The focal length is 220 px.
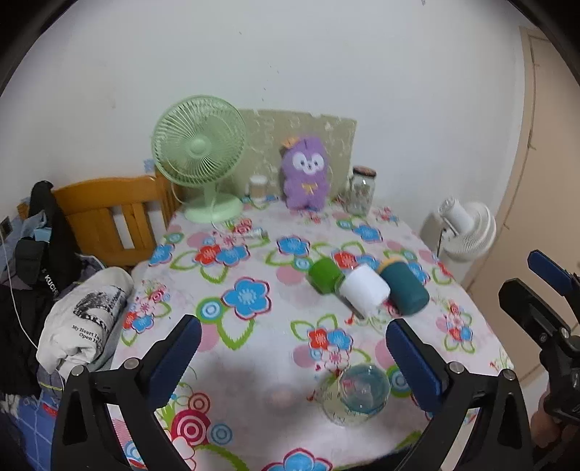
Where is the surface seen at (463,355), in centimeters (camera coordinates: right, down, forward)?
(30.4, 18.3, 27.9)

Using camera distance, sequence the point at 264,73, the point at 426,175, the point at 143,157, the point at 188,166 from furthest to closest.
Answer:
the point at 426,175
the point at 143,157
the point at 264,73
the point at 188,166

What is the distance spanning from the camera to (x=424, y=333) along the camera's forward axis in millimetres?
324

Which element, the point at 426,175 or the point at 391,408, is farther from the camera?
the point at 426,175

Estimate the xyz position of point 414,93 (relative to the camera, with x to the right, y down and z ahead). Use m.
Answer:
(0.438, -0.571, 0.556)

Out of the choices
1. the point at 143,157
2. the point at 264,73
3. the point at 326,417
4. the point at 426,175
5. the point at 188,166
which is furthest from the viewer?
the point at 426,175

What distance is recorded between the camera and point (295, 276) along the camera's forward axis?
425 millimetres

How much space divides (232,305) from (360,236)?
369 millimetres

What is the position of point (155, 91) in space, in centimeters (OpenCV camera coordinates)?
(-40.7, -48.1, 43.5)

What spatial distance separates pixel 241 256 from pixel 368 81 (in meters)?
0.67

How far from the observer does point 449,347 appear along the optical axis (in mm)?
296

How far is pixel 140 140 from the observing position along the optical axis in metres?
0.51

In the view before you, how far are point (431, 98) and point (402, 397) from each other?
93.0 centimetres

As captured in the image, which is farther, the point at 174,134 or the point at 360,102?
the point at 360,102

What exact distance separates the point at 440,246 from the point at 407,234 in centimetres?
35.5

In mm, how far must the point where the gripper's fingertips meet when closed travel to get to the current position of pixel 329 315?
243

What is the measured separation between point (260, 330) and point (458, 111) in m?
1.07

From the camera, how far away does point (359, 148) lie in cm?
67.1

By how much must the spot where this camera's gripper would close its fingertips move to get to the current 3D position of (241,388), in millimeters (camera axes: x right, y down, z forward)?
(-66, 140, 114)

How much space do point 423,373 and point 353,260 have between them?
420mm

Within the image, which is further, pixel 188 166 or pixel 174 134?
pixel 188 166

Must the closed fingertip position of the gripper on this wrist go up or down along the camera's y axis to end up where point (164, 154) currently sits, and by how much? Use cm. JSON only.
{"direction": "up", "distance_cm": 25.2}

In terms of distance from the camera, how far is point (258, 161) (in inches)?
25.63

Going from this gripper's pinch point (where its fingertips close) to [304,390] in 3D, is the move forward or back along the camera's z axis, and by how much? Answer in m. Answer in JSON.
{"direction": "forward", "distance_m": 0.118}

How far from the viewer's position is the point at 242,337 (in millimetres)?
308

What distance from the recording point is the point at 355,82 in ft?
1.74

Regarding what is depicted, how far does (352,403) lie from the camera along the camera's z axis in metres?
0.18
